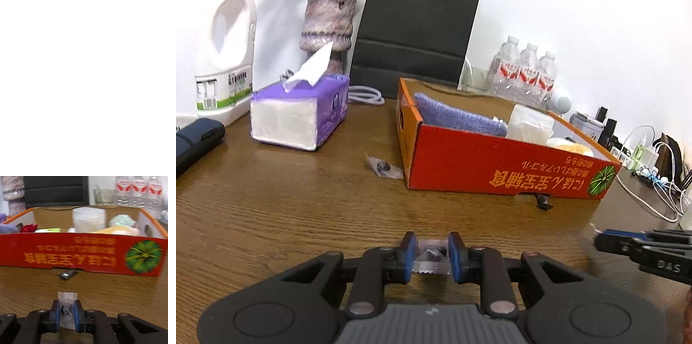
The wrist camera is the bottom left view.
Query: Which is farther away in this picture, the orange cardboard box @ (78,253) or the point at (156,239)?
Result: The orange cardboard box @ (78,253)
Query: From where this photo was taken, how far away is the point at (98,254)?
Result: 23.2 centimeters
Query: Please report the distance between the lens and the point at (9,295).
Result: 20.5 centimeters
